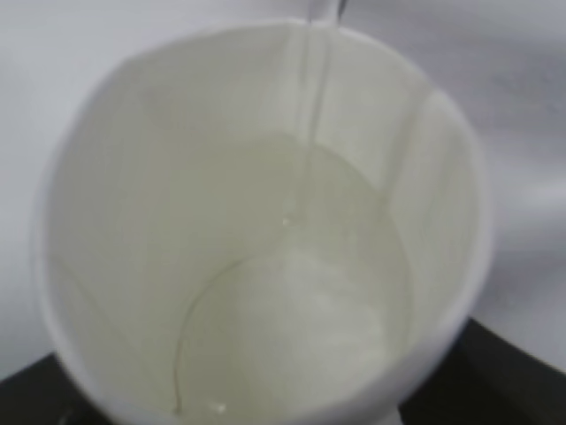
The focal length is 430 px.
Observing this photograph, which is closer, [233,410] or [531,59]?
[233,410]

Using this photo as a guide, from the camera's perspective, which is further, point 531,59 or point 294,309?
point 531,59

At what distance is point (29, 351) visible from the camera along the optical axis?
6.45 inches

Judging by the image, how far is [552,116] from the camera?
0.734 feet

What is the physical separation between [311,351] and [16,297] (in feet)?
0.398

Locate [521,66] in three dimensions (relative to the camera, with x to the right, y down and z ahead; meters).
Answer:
(0.134, -0.073, 0.247)

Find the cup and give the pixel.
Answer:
(254, 244)

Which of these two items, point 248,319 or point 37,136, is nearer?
point 248,319

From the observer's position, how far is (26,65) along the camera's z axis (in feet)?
0.889

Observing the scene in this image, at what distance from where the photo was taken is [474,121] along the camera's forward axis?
0.735 ft

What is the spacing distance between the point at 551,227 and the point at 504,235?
2.1 centimetres

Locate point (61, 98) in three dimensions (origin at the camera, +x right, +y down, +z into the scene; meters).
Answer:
(-0.128, -0.056, 0.251)

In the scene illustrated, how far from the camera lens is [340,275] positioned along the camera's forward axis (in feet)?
0.545

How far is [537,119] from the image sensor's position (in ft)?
0.732

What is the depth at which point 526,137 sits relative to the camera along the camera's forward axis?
21.6 cm

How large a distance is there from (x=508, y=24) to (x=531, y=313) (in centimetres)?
19.1

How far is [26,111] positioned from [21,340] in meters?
0.137

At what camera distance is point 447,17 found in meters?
0.279
